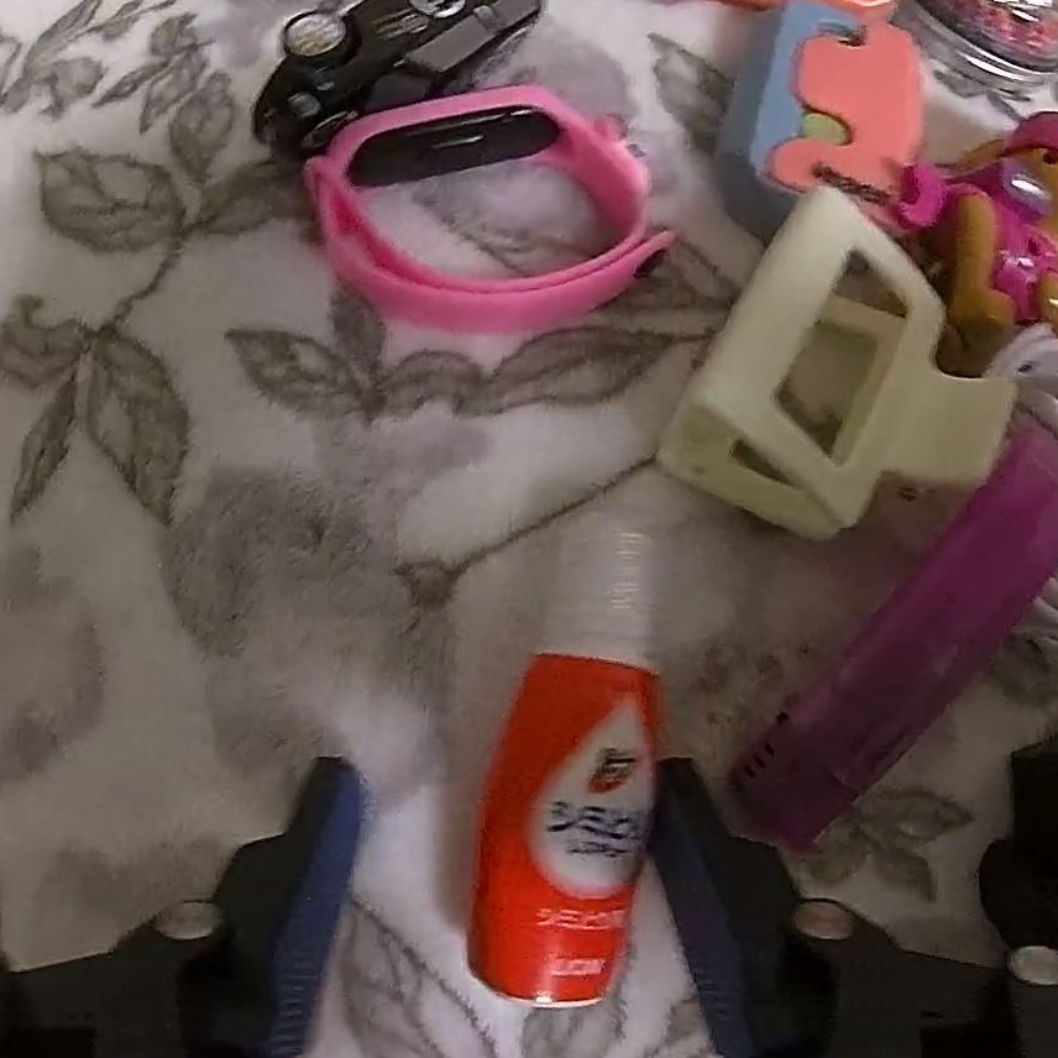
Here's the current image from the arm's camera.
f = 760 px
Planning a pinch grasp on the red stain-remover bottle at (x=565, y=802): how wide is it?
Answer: 24 millimeters
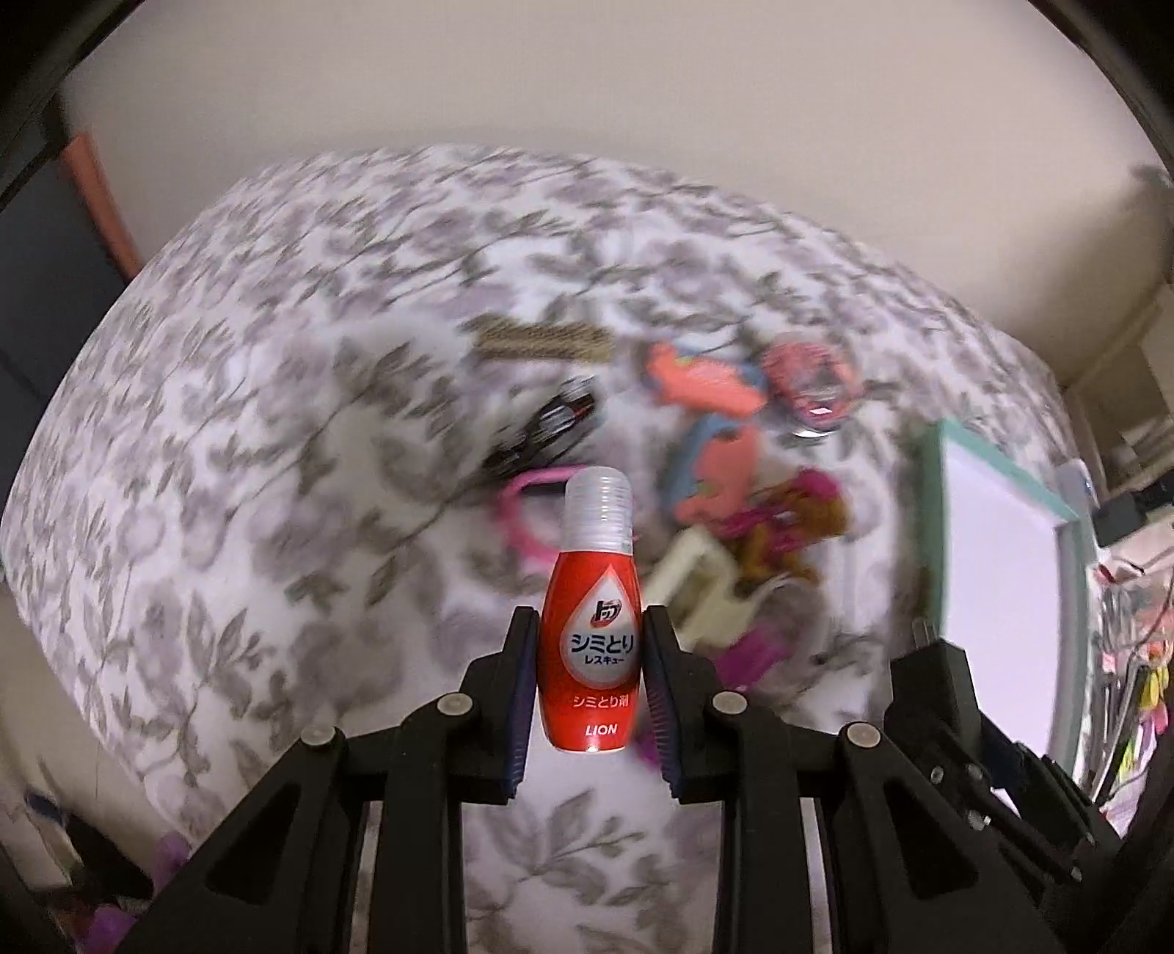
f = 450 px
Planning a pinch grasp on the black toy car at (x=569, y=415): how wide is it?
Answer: 25 millimeters
